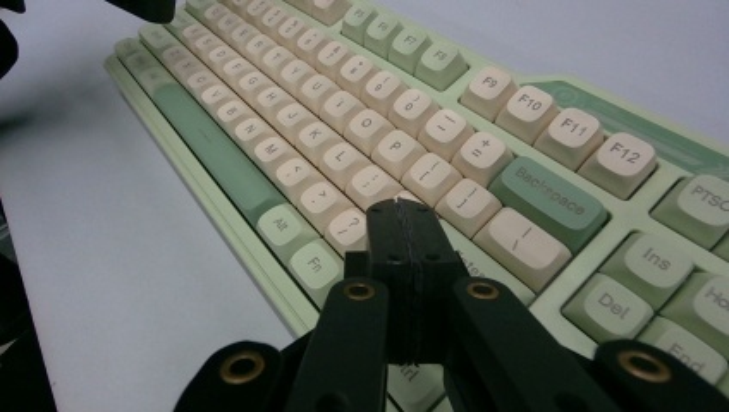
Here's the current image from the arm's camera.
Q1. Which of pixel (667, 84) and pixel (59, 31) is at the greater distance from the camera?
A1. pixel (59, 31)

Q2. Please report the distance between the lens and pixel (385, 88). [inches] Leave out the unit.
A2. 6.6

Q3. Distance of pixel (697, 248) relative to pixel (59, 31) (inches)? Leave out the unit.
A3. 18.4

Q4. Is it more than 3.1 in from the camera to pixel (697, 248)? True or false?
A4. true

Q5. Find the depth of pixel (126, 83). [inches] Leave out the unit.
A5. 9.0

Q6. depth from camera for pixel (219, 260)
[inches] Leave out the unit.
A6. 7.0

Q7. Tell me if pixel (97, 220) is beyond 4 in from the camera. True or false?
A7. true

